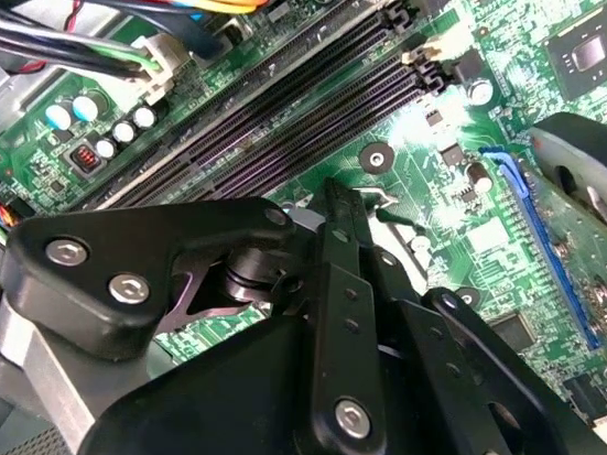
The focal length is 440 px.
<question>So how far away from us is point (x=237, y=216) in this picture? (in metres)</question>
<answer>0.108 m</answer>
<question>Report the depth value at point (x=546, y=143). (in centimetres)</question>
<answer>11.4 cm</answer>
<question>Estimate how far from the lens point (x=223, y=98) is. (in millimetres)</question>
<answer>133 mm</answer>
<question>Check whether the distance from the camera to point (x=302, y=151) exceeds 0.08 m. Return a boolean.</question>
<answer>True</answer>
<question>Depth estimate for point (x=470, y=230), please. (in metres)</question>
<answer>0.166 m</answer>
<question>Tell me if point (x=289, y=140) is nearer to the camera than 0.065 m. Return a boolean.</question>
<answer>False</answer>
